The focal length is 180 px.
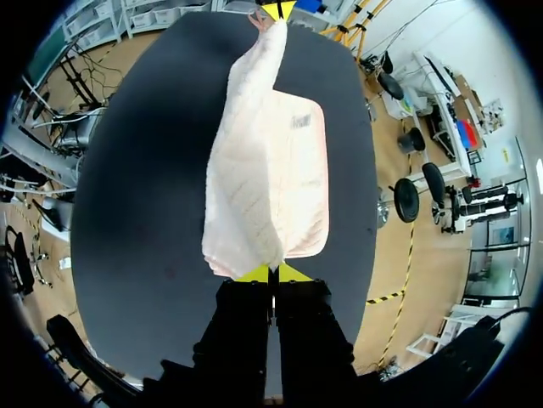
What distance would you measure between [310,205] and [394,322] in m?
1.908

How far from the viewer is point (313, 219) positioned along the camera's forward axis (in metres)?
0.323

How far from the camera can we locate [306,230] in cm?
31.6

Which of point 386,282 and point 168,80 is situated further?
point 386,282

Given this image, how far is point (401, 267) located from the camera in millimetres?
1301

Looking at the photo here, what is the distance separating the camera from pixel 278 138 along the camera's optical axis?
0.318 meters

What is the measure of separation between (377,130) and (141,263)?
1849mm

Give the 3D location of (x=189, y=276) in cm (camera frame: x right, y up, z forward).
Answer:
(-14.4, -12.5, 25.6)

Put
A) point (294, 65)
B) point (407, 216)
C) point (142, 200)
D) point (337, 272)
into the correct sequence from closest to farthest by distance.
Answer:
point (142, 200), point (337, 272), point (294, 65), point (407, 216)

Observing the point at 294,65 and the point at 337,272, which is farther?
the point at 294,65

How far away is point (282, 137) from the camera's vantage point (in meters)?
0.322

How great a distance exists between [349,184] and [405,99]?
72.78 inches

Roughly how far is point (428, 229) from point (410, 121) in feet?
4.427

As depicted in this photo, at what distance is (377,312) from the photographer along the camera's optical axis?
1180mm

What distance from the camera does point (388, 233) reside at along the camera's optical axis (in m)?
1.294

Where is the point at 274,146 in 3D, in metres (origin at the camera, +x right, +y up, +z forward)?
(-0.002, 0.099, 0.313)

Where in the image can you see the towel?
[264,170]

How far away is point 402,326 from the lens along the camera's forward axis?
1.238 metres
